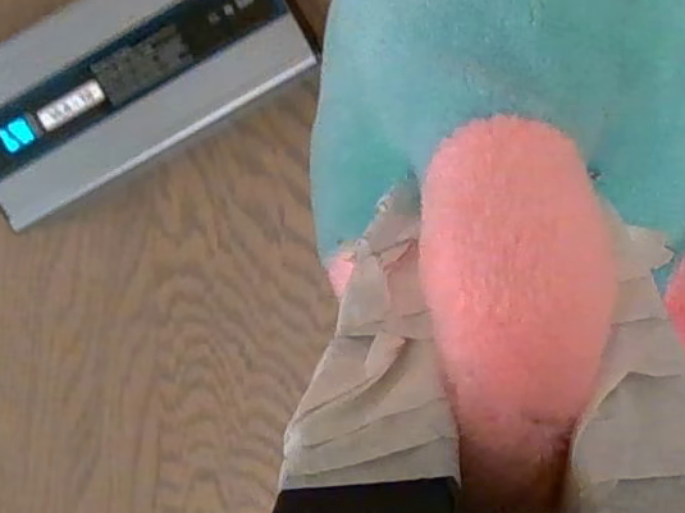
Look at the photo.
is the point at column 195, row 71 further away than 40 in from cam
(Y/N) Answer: N
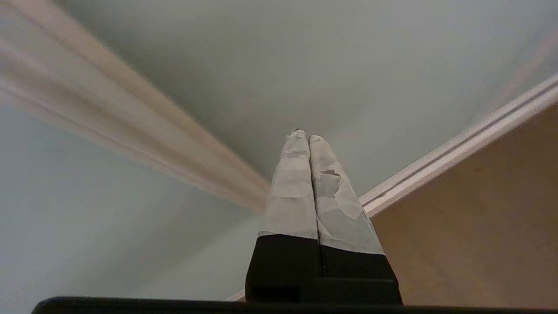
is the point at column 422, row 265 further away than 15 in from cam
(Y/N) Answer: Y
